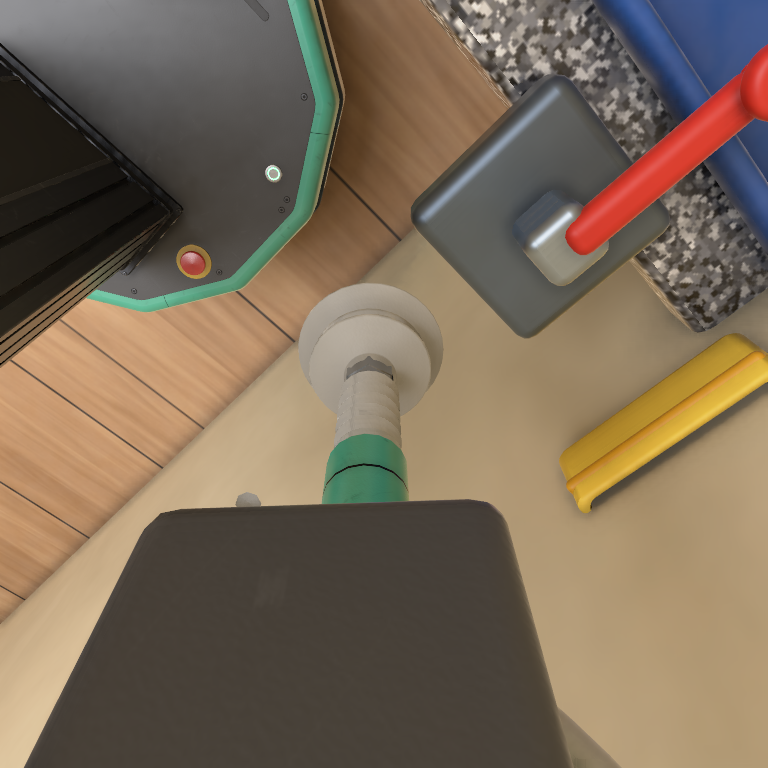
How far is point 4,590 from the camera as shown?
4.836 feet

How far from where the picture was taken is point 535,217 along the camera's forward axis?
251mm

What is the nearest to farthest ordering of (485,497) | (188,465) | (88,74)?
1. (485,497)
2. (88,74)
3. (188,465)

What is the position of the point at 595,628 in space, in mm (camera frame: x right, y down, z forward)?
(95, 110, 276)

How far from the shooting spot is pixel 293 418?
2.762 ft

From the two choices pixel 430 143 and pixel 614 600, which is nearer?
pixel 614 600

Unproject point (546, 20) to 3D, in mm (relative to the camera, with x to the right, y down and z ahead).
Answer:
(74, -165, 278)

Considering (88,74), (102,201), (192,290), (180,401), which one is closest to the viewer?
(102,201)

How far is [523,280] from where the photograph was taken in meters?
0.292

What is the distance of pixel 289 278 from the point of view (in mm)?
1112

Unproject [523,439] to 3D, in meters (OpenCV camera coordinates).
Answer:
(0.094, 0.037, 0.413)

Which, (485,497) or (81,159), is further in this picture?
(81,159)

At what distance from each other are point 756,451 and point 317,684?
0.964 ft

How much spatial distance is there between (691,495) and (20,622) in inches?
58.47

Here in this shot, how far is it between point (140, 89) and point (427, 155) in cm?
45.8

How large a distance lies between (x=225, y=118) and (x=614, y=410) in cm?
61.8

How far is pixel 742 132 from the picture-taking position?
29.3 cm

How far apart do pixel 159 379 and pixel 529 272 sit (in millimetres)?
1051

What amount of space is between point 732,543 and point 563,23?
240 mm

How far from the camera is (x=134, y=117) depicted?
755mm

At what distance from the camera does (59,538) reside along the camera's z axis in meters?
1.398

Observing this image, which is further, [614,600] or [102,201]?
[102,201]

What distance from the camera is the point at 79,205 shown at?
2.120ft
